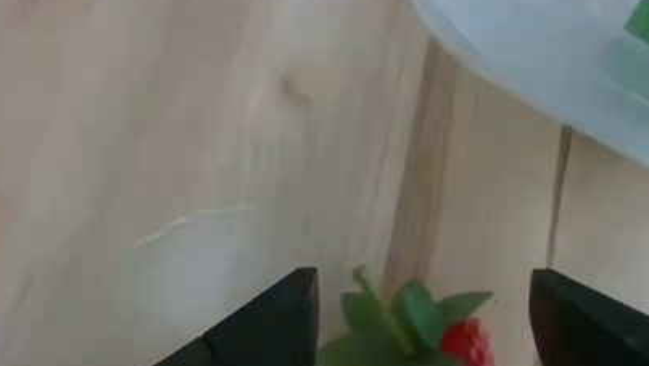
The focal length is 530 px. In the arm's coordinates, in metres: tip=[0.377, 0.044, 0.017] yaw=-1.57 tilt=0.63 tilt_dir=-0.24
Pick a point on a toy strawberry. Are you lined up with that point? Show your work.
Toy strawberry: at (411, 355)
Where the gripper would land, going straight down: (434, 292)
Offset right in the image ~ -0.005 m
Offset up in the image ~ -0.012 m
Image right, in the arm's axes = (cos(yaw), sin(yaw)) = (cos(-1.57), sin(-1.57)) = (0.001, -1.000)
Image up, in the arm's axes = (-sin(yaw), cos(yaw)) = (1.000, 0.001)
Move = offset right * image right + offset up * image up = -0.005 * (0.001, -1.000) + (-0.012) * (1.000, 0.001) = (-0.012, 0.005) m
Target = tip + move = (0.377, 0.044) + (-0.012, 0.005) = (0.365, 0.049) m
Distance to move = sqrt((-0.012)**2 + 0.005**2) = 0.013 m
Lined up (within 0.02 m)? 0.013 < 0.02, so yes
